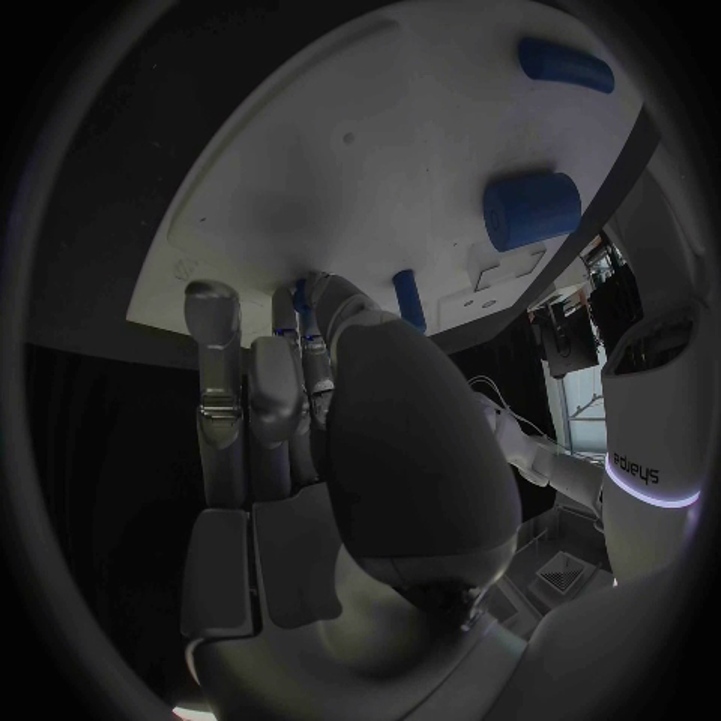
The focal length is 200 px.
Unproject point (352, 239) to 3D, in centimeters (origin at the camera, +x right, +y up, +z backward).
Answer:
(-0.2, 5.0, -9.8)

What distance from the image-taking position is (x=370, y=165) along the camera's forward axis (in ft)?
0.210

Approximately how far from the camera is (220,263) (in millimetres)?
86

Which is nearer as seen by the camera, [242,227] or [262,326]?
[242,227]

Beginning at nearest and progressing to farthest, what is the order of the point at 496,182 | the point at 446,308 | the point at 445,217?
the point at 496,182 → the point at 445,217 → the point at 446,308

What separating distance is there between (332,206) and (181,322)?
0.156m

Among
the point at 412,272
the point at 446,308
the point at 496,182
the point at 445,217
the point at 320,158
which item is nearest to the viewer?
the point at 320,158

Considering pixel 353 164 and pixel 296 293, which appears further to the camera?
pixel 296 293

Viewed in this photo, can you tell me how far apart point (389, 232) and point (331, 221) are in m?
0.033

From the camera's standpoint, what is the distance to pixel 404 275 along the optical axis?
0.440 ft

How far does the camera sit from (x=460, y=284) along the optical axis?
197 mm

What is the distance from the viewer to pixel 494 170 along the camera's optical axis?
0.075 meters

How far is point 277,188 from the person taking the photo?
0.207ft

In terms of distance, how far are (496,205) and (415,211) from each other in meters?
0.048

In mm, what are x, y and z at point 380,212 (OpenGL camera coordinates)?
(12, 56, -86)

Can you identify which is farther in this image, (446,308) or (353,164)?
(446,308)

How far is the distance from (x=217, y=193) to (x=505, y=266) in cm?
19.7

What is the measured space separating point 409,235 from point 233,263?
0.096 metres

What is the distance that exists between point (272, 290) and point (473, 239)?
152 mm

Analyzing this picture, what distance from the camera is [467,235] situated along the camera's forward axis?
0.418ft

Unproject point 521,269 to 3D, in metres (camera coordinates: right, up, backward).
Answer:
(0.153, 0.066, -0.142)

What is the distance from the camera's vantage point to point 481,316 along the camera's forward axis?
13.31 inches

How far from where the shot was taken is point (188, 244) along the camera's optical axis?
67 mm
